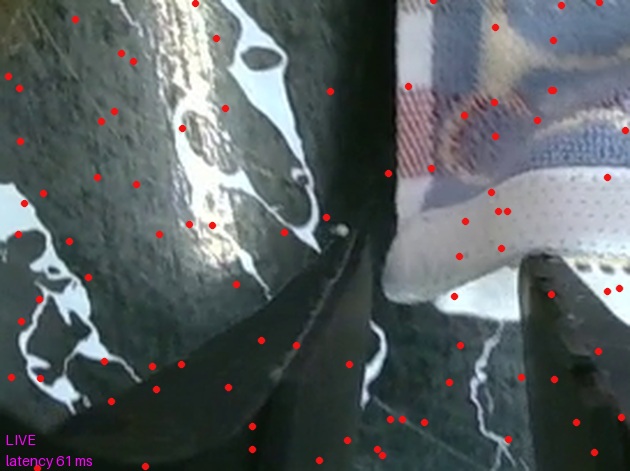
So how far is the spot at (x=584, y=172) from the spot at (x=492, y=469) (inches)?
3.3 in.
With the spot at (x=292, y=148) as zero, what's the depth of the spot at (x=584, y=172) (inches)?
-1.3 in.
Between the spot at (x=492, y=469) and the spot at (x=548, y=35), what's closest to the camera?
The spot at (x=548, y=35).
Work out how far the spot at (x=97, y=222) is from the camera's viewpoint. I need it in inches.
7.3 in.
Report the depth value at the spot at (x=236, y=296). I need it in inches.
7.5 in.
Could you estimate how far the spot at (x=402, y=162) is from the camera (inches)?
6.7 in.
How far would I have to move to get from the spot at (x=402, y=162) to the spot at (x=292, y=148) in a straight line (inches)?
0.9 in.
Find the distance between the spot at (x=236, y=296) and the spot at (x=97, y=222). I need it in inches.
1.2 in.
